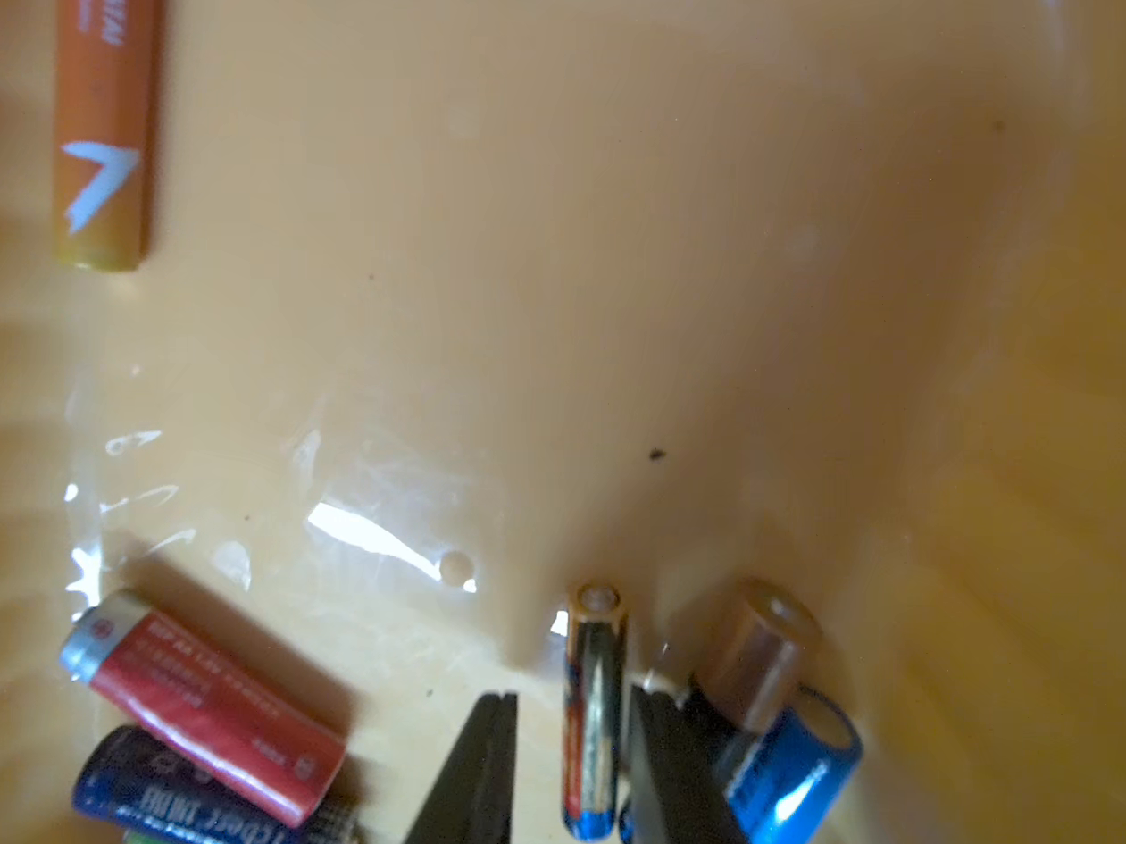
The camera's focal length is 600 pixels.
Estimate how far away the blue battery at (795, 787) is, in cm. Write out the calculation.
True size: about 1.4 cm
Edge pixels: (750, 757), (828, 809)
Size in the image = sqrt((828 - 750)^2 + (809 - 757)^2) = 94 px
Depth = focal length * true size / size in the image = 600 * 1.4 / 94 = 8.9 cm
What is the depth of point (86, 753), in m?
0.119
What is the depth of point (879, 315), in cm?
8.4
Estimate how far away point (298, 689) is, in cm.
10.9
